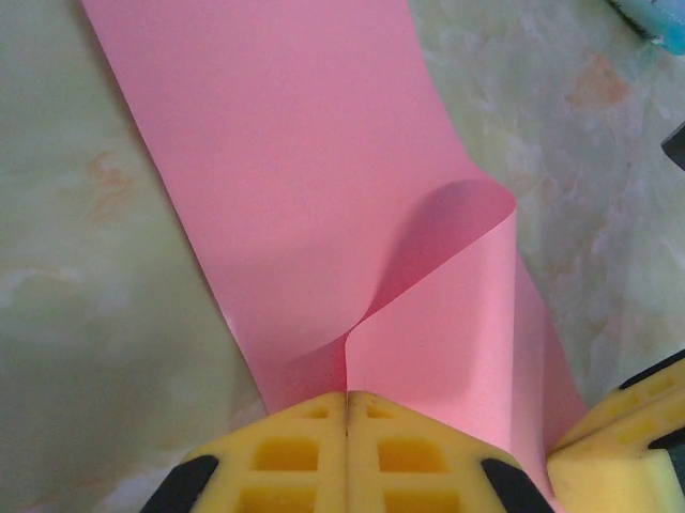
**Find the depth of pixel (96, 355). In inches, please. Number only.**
3.1

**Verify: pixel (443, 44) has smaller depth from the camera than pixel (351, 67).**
no

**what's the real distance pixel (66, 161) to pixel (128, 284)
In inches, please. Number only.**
1.1

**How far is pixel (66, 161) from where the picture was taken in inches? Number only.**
3.3

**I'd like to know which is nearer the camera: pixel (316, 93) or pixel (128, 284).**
pixel (128, 284)

